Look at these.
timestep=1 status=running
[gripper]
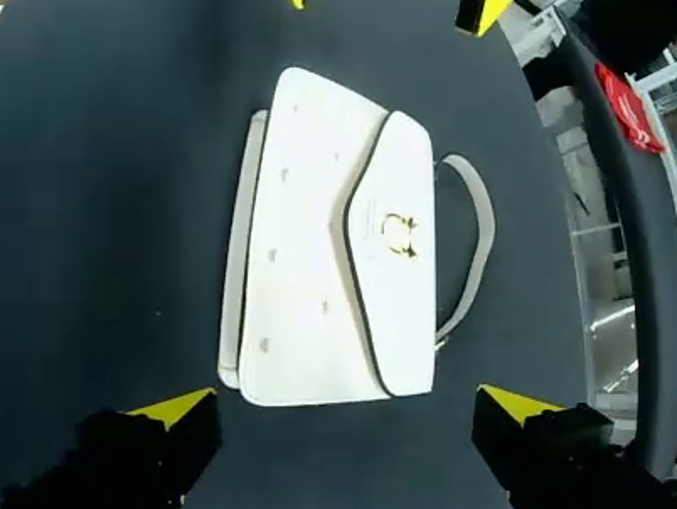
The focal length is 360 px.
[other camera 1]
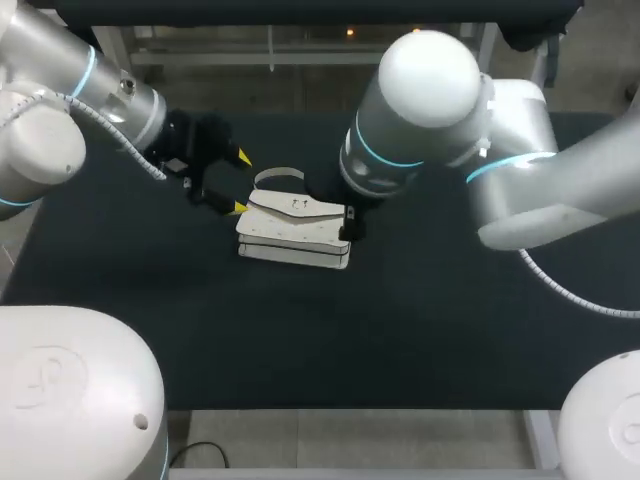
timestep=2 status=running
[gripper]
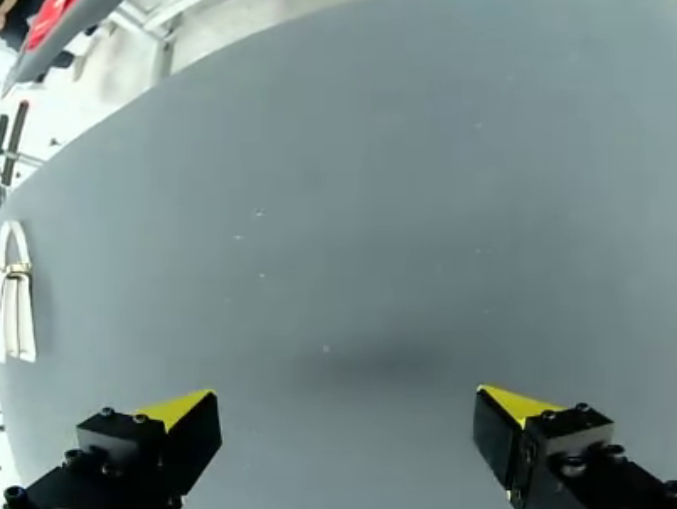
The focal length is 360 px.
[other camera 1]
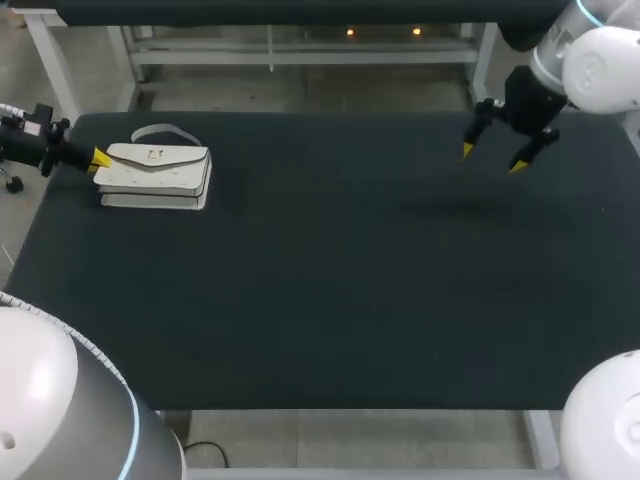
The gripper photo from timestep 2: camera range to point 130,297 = 0.297 m
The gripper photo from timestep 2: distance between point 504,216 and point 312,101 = 0.163 m
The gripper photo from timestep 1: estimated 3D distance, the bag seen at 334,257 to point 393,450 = 0.165 m
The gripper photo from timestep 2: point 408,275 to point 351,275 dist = 0.037 m
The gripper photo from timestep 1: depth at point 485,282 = 0.324 m
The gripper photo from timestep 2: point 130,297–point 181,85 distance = 0.219 m
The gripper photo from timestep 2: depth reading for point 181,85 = 0.313 m
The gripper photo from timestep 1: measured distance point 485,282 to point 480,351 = 0.067 m
